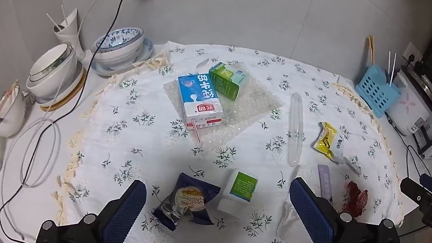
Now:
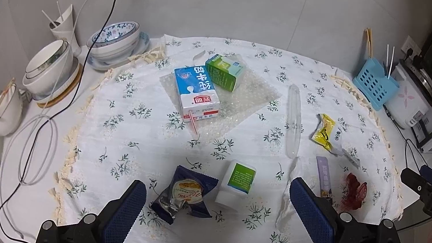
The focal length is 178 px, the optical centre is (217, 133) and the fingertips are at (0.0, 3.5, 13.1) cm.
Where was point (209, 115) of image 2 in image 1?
[212, 123]
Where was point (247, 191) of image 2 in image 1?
[249, 199]
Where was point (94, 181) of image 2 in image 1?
[97, 186]
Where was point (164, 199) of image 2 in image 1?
[166, 205]
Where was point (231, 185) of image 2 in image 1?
[233, 193]
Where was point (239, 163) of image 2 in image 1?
[241, 171]
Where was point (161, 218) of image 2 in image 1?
[164, 224]
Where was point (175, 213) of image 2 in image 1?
[178, 220]
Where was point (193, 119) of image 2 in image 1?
[197, 127]
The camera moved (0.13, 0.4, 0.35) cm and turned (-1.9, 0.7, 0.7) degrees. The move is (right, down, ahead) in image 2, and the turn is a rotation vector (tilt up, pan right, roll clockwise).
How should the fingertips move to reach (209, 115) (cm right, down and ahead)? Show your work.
In image 1: (212, 123)
Lens distortion: small
Without the rotation = (212, 123) rotated by (1.9, -0.7, -0.7) degrees = (210, 117)
Parallax in y = 117 - 115 = 2 px, too small to triangulate
Depth by eye ≈ 32.1 cm
Right of the camera ≈ -1.5 cm
Down from the camera ≈ -3.4 cm
From the fingertips = (right, down, depth) - fingertips = (-1.5, -3.4, 32.1) - (0.0, 3.5, 13.1) = (-1.5, -6.9, 19.0) cm
Between the fingers? no
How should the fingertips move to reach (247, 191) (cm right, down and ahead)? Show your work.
In image 1: (249, 199)
Lens distortion: small
Without the rotation = (249, 199) rotated by (1.9, -0.7, -0.7) degrees = (247, 192)
Parallax in y = 192 - 191 = 1 px, too small to triangulate
Depth by eye ≈ 23.3 cm
Right of the camera ≈ 4.1 cm
Down from the camera ≈ 7.9 cm
From the fingertips = (right, down, depth) - fingertips = (4.1, 7.9, 23.3) - (0.0, 3.5, 13.1) = (4.1, 4.4, 10.2) cm
Between the fingers? no
